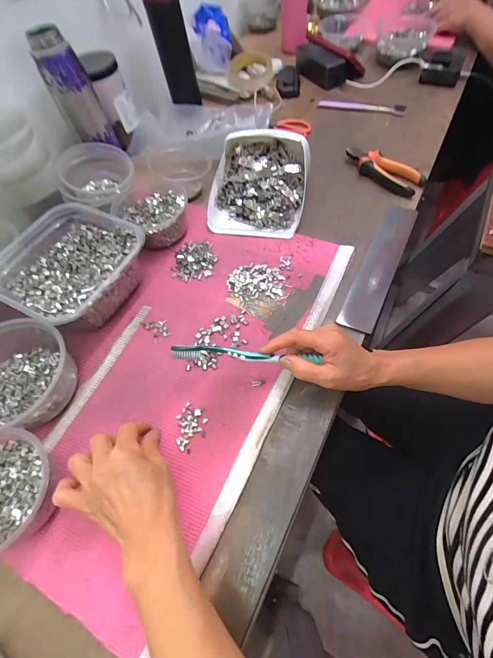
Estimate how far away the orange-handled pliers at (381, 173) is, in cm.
58.9
